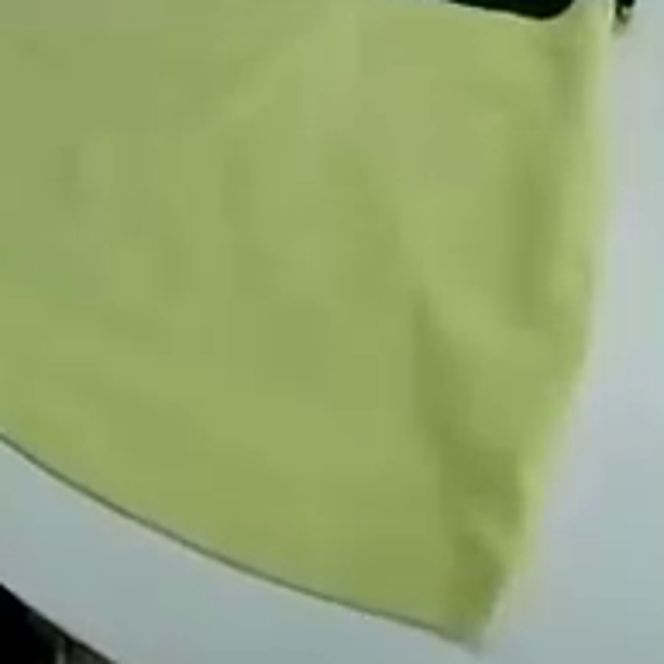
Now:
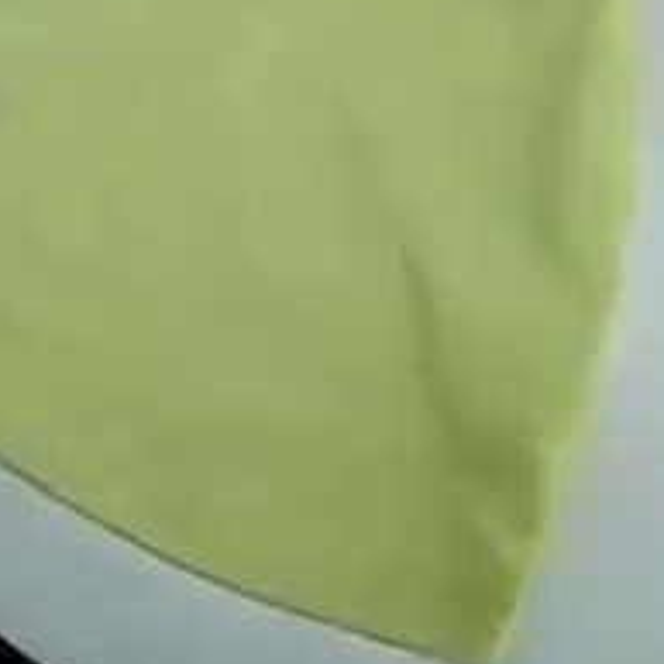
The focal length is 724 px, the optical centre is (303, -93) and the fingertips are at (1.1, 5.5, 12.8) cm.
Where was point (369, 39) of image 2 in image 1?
[376, 117]
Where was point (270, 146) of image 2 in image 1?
[288, 204]
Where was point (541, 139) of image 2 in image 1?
[523, 210]
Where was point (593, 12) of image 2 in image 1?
[571, 108]
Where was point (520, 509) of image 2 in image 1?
[506, 515]
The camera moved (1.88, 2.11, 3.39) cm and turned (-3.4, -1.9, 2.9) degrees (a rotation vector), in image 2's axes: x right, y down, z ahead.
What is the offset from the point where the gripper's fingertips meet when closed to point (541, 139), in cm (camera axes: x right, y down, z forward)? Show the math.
Same point in image 1: (523, 210)
Lens distortion: too large to triangulate
Estimated depth ≈ 18.0 cm
Right of the camera ≈ 6.4 cm
Down from the camera ≈ 6.2 cm
From the fingertips = (right, down, depth) - fingertips = (6.4, 6.2, 18.0) - (1.1, 5.5, 12.8) = (5.3, 0.7, 5.2) cm
Between the fingers? no
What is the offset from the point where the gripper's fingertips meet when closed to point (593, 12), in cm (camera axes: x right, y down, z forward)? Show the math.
Same point in image 1: (571, 108)
Lens distortion: too large to triangulate
Estimated depth ≈ 20.4 cm
Right of the camera ≈ 8.7 cm
Down from the camera ≈ 3.2 cm
From the fingertips = (right, down, depth) - fingertips = (8.7, 3.2, 20.4) - (1.1, 5.5, 12.8) = (7.6, -2.3, 7.6) cm
Between the fingers? no
